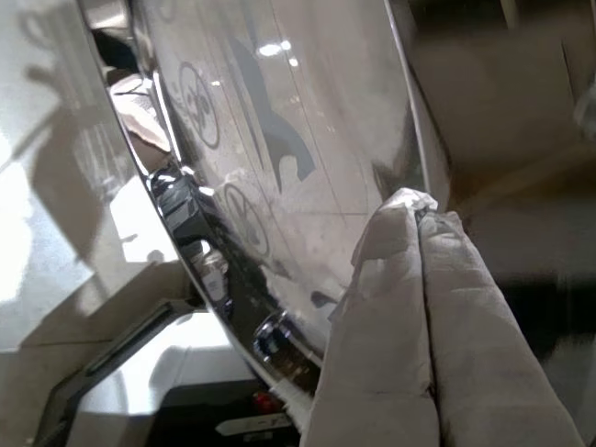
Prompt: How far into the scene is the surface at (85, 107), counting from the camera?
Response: 91.1cm.

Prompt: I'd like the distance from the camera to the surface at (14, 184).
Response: 88.1cm.

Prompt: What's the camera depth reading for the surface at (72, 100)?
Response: 90.4cm.

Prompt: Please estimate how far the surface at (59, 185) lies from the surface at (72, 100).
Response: 12.4cm.

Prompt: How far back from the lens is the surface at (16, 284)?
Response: 90.6cm.

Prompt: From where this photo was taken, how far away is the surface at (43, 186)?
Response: 89.6cm.

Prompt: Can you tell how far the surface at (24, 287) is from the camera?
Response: 91.1cm.

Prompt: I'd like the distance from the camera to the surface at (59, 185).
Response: 90.5cm.

